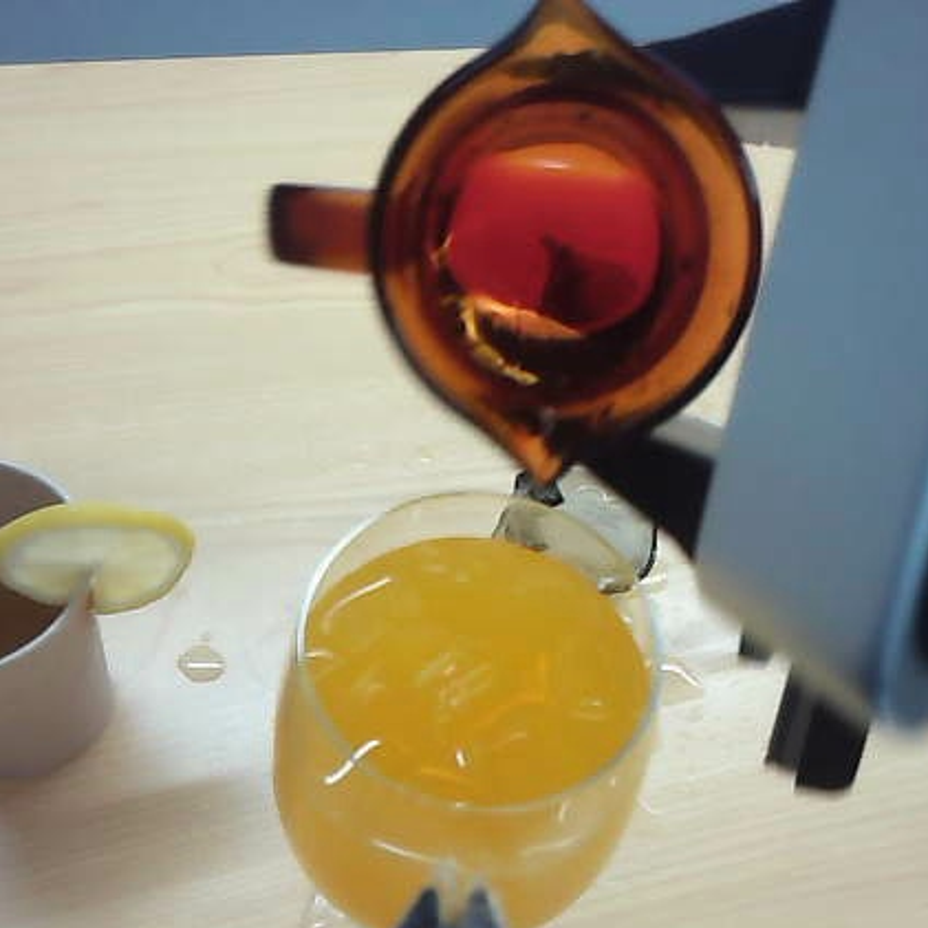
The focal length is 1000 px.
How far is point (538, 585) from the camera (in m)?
0.196
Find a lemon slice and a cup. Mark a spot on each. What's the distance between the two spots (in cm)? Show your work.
Lemon slice: at (91, 552), depth ≈ 28.1 cm
Cup: at (483, 353), depth ≈ 16.1 cm
Offset across the image ≈ 12.2 cm
Depth offset = 28.1 − 16.1 = 12.0 cm
Total distance = √(offset across the image² + depth offset²) = √(12.2² + 12.0²) = 17.1 cm
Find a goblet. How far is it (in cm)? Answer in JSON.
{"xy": [468, 704], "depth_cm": 18.0}
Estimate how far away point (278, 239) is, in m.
0.165
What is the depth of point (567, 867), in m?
0.185
